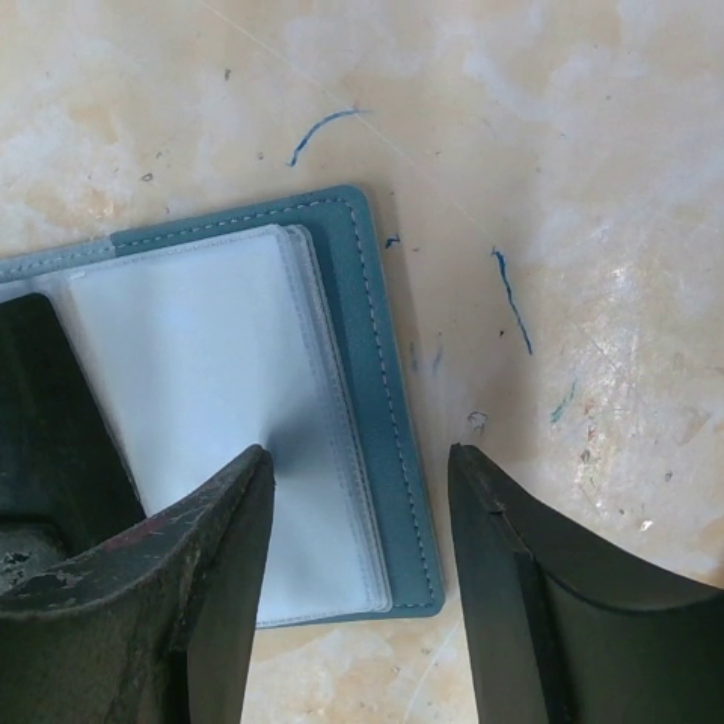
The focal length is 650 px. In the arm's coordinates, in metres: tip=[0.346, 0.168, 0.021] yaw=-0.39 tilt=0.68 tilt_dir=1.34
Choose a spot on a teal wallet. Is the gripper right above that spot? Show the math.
Teal wallet: pixel (329, 211)
Going straight down, the gripper lands at: (365, 451)
Gap right in the image ≈ -0.008 m
Gap up in the image ≈ 0.054 m
Image right, in the arm's axes = (cos(yaw), sin(yaw)) = (cos(-0.39), sin(-0.39)) = (0.925, -0.380)
Image up, in the arm's axes = (-sin(yaw), cos(yaw)) = (0.380, 0.925)
Move = gap right × image right + gap up × image up = -0.008 × (0.925, -0.380) + 0.054 × (0.380, 0.925) = (0.013, 0.053) m
New position = tip + move = (0.346, 0.168) + (0.013, 0.053) = (0.359, 0.221) m
Distance to move = √(0.013² + 0.053²) = 0.055 m
Lined up (within 0.02 m)? 0.055 ≥ 0.02, so no
